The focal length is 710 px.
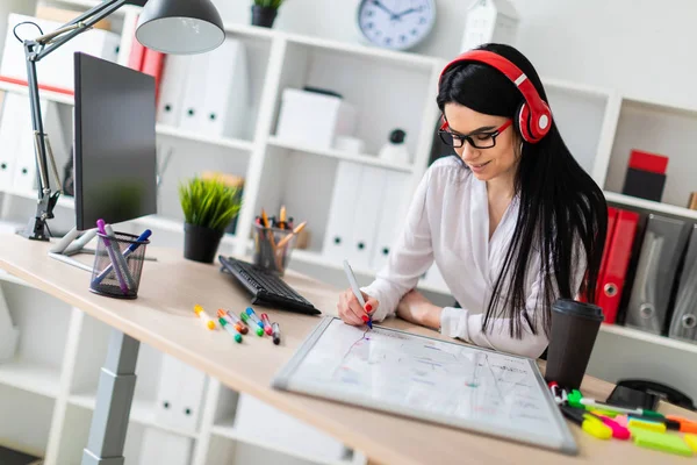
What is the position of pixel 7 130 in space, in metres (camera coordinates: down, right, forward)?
(-0.37, -1.23, 2.54)

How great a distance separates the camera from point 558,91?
243cm

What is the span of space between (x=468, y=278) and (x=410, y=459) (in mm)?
977

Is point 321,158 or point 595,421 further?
point 321,158

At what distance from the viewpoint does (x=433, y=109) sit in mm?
2330

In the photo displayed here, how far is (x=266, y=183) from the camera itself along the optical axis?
253 cm

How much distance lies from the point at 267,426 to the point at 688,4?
203cm

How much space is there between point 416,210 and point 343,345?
23.9 inches

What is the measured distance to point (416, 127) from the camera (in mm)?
2639

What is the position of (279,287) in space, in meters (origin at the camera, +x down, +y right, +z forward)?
(0.12, -0.15, 1.51)

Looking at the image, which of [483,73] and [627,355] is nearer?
[483,73]

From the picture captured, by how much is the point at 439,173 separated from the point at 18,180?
1653 mm

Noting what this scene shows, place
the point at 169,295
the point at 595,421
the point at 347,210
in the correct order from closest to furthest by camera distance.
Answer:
the point at 595,421 < the point at 169,295 < the point at 347,210

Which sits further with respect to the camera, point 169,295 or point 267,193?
point 267,193

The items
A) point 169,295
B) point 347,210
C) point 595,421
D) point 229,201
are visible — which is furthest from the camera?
point 347,210

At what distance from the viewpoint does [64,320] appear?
2.89 meters

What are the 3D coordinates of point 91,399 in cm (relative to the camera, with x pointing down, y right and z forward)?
(58, -90, 247)

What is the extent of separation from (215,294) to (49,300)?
1746 millimetres

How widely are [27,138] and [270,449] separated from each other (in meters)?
1.40

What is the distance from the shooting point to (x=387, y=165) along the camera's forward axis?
2.38m

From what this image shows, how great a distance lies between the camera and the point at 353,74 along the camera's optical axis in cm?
269

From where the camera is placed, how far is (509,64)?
1.38m

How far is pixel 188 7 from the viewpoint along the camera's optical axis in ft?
4.99
